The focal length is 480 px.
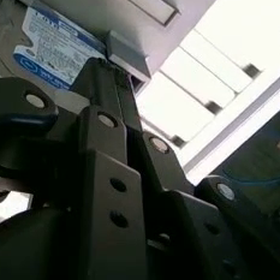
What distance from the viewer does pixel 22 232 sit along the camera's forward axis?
0.08 meters

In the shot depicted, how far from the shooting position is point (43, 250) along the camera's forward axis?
0.08m

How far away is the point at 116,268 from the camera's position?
7.4 centimetres

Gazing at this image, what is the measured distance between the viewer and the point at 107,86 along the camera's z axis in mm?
154

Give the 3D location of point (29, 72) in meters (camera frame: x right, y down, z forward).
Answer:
(-0.051, -0.031, 0.213)

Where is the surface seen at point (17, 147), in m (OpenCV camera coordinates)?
(-0.029, 0.002, 0.109)

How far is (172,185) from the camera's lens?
11.4cm

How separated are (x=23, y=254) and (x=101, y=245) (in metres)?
0.01

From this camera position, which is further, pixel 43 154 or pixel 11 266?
pixel 43 154

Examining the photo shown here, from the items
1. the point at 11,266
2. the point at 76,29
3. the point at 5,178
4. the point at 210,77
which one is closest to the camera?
the point at 11,266

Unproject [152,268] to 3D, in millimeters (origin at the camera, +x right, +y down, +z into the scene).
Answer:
(2, 22, 84)

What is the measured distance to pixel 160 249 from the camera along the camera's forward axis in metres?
0.09

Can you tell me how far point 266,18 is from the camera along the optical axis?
35.3 centimetres

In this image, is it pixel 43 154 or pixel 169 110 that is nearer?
pixel 43 154

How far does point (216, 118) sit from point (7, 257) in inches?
12.93

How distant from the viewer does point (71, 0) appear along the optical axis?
1.040 feet

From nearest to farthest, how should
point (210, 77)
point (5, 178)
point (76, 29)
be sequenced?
point (5, 178) < point (76, 29) < point (210, 77)

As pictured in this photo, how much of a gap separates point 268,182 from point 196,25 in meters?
1.20

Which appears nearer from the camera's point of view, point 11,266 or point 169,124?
point 11,266

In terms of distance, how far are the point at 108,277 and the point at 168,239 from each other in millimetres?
29

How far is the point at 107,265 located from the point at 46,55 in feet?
0.61

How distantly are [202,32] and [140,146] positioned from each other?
9.56 inches

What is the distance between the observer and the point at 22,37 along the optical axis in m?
0.24
